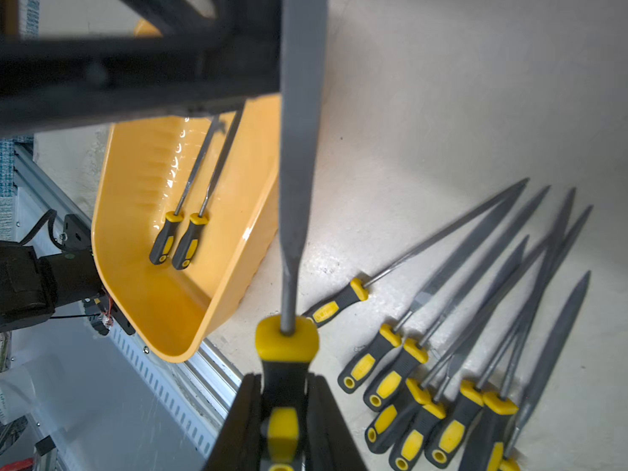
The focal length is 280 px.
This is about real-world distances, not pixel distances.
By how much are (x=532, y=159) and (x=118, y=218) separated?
0.341 metres

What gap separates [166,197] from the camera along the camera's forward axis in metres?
0.298

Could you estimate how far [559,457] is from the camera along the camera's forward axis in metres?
0.189

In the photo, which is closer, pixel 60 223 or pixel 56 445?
pixel 60 223

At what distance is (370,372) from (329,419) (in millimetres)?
157

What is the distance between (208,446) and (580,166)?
0.405 m

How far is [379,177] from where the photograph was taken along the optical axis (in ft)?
0.677

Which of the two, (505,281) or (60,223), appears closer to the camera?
(505,281)

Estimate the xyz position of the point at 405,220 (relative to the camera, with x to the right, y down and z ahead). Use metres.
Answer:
(0.061, -0.010, 0.204)

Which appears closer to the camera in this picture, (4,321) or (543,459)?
(543,459)

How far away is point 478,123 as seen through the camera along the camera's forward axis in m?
0.179

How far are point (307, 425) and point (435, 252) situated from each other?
149 mm

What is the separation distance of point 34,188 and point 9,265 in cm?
27.4

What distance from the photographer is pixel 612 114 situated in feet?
0.513

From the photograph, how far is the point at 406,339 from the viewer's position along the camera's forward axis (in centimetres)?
21.1

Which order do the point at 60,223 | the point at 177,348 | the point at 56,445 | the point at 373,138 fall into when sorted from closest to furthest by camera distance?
the point at 373,138 → the point at 177,348 → the point at 60,223 → the point at 56,445

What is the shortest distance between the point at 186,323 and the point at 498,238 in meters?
0.274

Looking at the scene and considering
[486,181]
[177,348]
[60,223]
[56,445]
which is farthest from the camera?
[56,445]

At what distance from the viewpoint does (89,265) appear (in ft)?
1.138

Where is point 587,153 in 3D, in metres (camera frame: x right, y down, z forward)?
(0.139, -0.039, 0.162)

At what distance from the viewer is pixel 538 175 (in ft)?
0.561

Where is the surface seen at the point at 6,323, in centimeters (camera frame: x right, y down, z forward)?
(-30.9, 8.3, 25.5)

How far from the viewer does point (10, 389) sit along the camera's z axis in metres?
0.547
